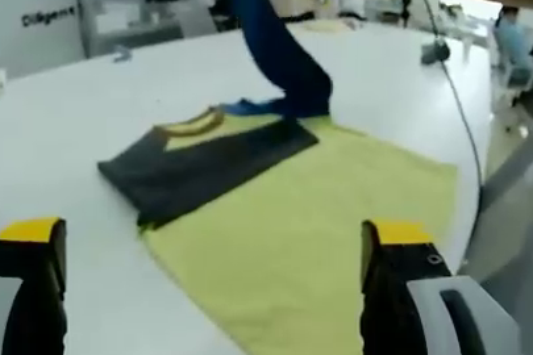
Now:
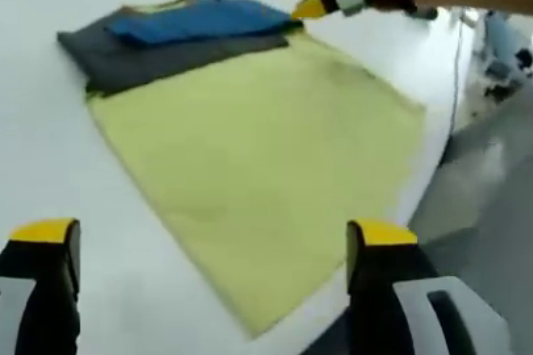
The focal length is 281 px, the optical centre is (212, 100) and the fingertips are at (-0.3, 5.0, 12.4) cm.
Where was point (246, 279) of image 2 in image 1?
out of view
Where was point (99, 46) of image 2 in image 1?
[141, 175]
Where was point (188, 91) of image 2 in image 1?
[234, 209]
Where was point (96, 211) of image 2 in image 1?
[161, 329]
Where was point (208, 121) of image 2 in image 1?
[257, 238]
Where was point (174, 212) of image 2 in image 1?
[236, 324]
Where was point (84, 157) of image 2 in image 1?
[147, 286]
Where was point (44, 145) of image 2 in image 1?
[105, 277]
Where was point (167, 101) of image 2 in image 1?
[216, 223]
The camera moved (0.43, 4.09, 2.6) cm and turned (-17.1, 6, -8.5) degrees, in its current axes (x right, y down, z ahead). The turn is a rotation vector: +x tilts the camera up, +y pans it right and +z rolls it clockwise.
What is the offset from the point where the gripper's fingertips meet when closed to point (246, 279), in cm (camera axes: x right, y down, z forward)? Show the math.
In image 1: out of view, so can't triangulate
Estimated depth ≈ 15.3 cm
Right of the camera ≈ 2.2 cm
Down from the camera ≈ 11.6 cm
From the fingertips = (right, down, depth) − fingertips = (2.2, 11.6, 15.3) − (-0.3, 5.0, 12.4) = (2.5, 6.6, 2.9) cm
Is that point where the fingertips would close? no
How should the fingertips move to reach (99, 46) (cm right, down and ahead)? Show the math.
In image 1: (141, 175)
Lens distortion: too large to triangulate
Estimated depth ≈ 32.2 cm
Right of the camera ≈ -14.0 cm
Down from the camera ≈ -6.6 cm
From the fingertips = (right, down, depth) − fingertips = (-14.0, -6.6, 32.2) − (-0.3, 5.0, 12.4) = (-13.7, -11.6, 19.8) cm
Is that point where the fingertips would close? no
